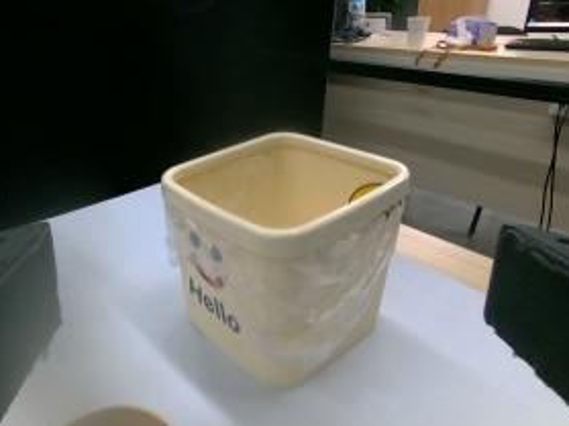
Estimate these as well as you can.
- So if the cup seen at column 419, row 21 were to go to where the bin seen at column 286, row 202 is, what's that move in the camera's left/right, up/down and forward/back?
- Left by 58.6 centimeters; down by 62.9 centimeters; back by 104.3 centimeters
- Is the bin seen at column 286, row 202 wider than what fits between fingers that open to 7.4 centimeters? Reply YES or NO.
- YES
